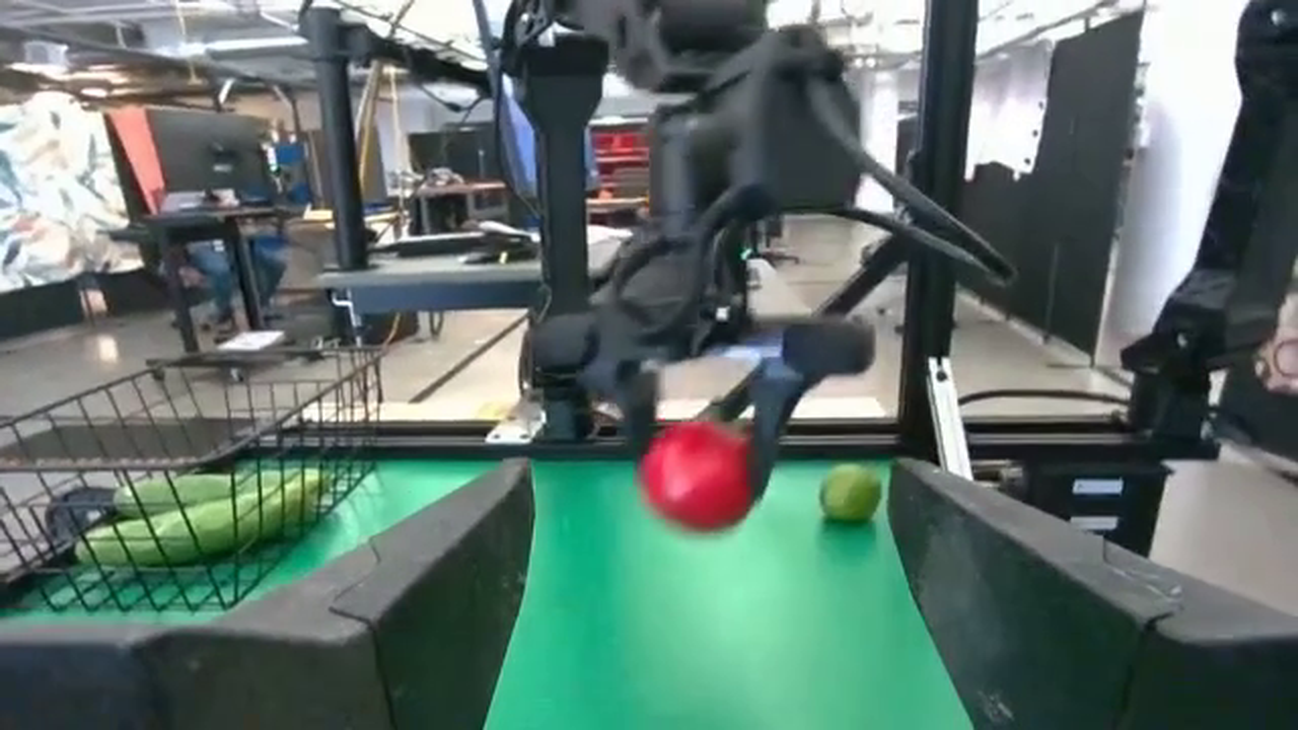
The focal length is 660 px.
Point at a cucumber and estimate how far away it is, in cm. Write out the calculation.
Location: (250, 520)
Opposite edges: (196, 505), (209, 556)
Apparent span = √((209 − 196)² + (556 − 505)²) = 53 px
Actual span ≈ 4.2 cm
Depth = focal length × actual span ÷ apparent span = 660 × 4.2 ÷ 53 = 52.3 cm
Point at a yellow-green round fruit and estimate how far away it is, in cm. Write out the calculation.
Location: (854, 485)
Opposite edges: (850, 465), (850, 522)
Apparent span = 522 − 465 = 57 px
Actual span ≈ 4.6 cm
Depth = focal length × actual span ÷ apparent span = 660 × 4.6 ÷ 57 = 53.3 cm
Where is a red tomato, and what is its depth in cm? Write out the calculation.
Location: (696, 459)
Opposite edges: (639, 476), (747, 476)
Apparent span = 747 − 639 = 108 px
Actual span ≈ 6.2 cm
Depth = focal length × actual span ÷ apparent span = 660 × 6.2 ÷ 108 = 37.9 cm
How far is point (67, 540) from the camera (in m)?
0.54
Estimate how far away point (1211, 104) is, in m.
3.16
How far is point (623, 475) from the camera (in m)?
0.64
